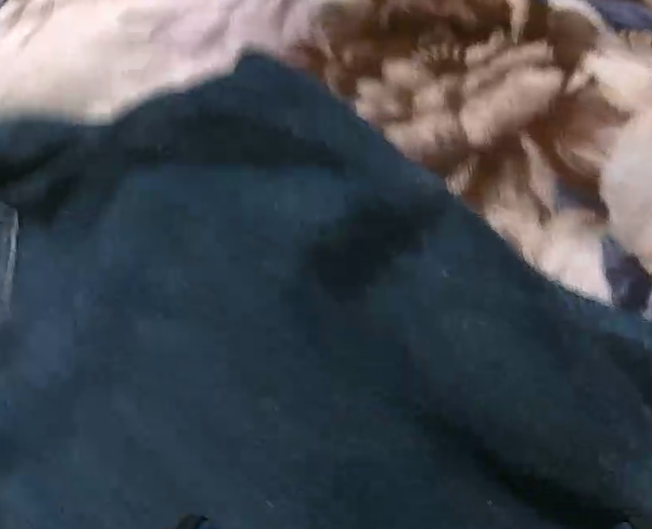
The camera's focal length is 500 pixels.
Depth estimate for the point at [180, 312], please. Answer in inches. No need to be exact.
~7 in.
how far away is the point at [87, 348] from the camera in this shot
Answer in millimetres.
~175 mm.
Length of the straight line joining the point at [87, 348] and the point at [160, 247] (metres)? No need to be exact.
~0.05 m.
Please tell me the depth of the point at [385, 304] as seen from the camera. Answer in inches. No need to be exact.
~6 in.
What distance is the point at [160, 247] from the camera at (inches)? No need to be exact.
~7 in.
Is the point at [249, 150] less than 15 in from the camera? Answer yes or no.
Yes.
